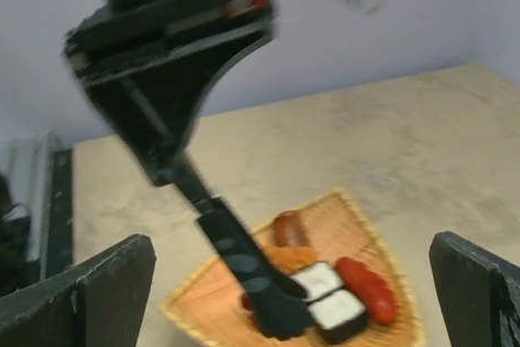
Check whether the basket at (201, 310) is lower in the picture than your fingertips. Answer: Yes.
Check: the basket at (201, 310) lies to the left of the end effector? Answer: Yes.
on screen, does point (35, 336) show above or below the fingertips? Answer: Below.
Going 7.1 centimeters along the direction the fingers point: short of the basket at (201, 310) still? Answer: Yes.
